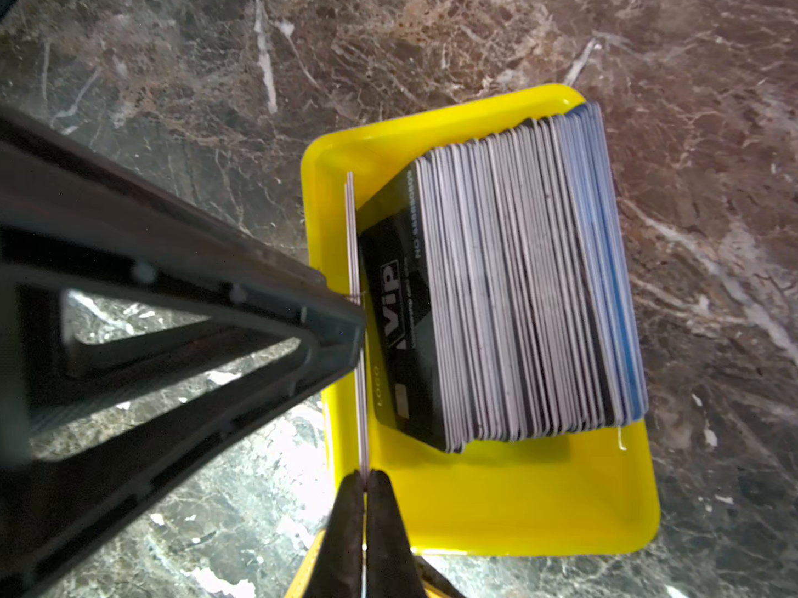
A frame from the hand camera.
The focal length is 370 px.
- fingertip centering move for the bright yellow tray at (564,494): 7 centimetres to the right and 3 centimetres down.
- end effector to the bright yellow tray axial: 2 centimetres.
